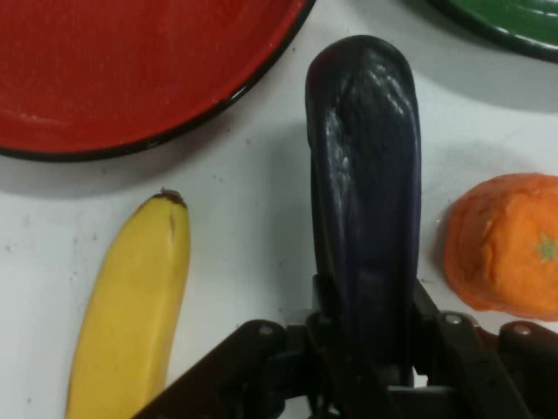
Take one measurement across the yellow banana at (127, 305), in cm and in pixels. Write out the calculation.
Physical span ≈ 3.9 cm
Endpoints: (90, 298), (178, 317)
Apparent span = √((178 - 90)² + (317 - 298)²) = 90 px
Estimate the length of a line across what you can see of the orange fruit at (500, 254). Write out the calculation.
Physical span ≈ 5.4 cm
Endpoints: (500, 175), (500, 311)
Apparent span = 311 - 175 = 136 px
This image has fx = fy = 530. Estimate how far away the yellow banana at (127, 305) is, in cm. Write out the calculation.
Distance from the camera = focal length × physical span / apparent span = 530 × 3.9 / 90 = 23.0 cm
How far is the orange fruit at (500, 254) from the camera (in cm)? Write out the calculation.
Distance from the camera = focal length × physical span / apparent span = 530 × 5.4 / 136 = 21.0 cm
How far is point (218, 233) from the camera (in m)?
0.253
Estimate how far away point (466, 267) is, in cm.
21.1
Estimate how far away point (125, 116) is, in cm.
25.2
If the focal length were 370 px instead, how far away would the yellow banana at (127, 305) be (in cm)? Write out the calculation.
Distance from the camera = focal length × physical span / apparent span = 370 × 3.9 / 90 = 16.0 cm
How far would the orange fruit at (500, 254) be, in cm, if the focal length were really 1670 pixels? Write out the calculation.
Distance from the camera = focal length × physical span / apparent span = 1670 × 5.4 / 136 = 66.3 cm
